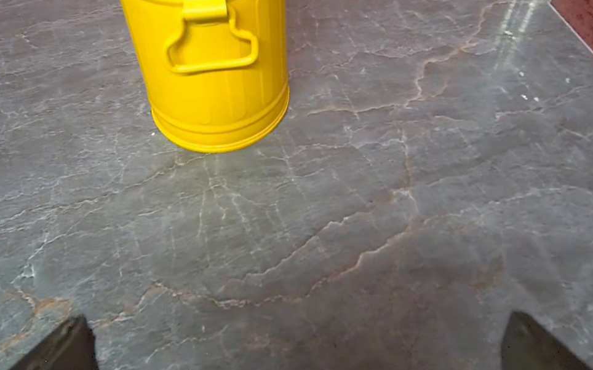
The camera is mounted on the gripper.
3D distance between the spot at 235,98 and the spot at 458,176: 5.3 inches.
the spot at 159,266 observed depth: 8.3 inches.
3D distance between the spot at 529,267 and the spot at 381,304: 3.0 inches.
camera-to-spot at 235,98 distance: 8.8 inches.
